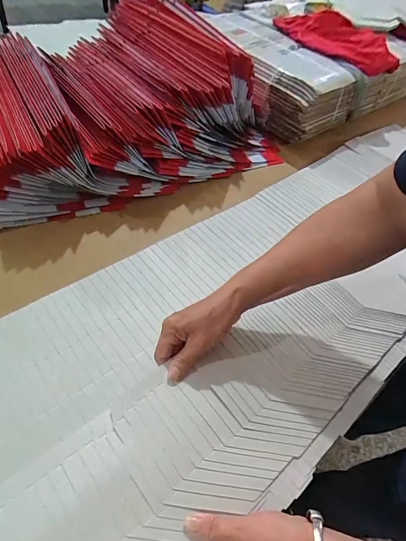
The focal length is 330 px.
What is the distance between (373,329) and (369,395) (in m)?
0.096

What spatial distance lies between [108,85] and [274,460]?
2.174 ft

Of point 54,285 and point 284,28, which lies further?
point 284,28

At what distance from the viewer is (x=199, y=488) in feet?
1.031

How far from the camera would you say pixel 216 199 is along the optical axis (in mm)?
665

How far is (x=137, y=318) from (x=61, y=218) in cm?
25.3

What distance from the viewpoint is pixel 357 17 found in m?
1.083

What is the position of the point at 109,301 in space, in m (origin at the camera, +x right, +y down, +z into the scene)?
(-0.133, 0.045, 0.457)

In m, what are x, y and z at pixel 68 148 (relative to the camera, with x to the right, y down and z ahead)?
(-0.208, -0.187, 0.504)

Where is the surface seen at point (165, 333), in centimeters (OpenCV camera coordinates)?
(-4.4, 7.4, 37.6)

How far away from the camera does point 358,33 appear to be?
875 millimetres

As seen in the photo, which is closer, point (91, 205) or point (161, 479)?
point (161, 479)

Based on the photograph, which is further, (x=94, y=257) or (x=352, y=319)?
(x=94, y=257)

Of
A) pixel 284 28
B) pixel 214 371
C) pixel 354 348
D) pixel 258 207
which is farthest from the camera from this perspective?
pixel 284 28

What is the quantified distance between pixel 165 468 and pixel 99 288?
0.256 m

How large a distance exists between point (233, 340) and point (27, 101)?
0.487 m

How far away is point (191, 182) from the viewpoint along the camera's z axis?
2.215ft

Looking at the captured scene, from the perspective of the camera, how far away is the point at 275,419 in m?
0.369

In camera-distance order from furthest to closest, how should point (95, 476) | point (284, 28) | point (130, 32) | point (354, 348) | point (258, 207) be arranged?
point (284, 28), point (130, 32), point (258, 207), point (354, 348), point (95, 476)

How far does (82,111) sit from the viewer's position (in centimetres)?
56.8

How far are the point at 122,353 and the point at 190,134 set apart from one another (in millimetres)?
448

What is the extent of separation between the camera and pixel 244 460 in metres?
0.338

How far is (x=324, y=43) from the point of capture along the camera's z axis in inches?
34.16
